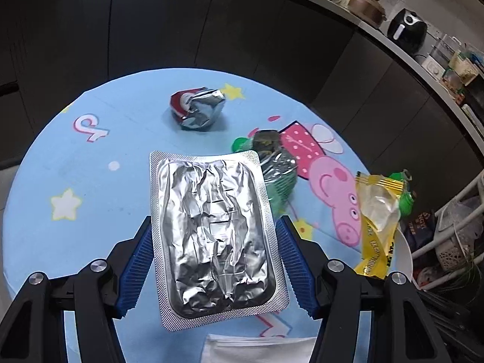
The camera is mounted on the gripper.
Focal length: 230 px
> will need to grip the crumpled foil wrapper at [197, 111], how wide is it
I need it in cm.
approximately 7.1 centimetres
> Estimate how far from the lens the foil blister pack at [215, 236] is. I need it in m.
approximately 0.112 metres
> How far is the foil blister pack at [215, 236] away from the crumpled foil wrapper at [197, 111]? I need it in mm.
approximately 224 millimetres
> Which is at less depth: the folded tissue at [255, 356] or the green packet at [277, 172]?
the folded tissue
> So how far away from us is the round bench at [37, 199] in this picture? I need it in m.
approximately 0.193 metres
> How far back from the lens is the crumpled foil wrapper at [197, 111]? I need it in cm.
approximately 30.6 centimetres
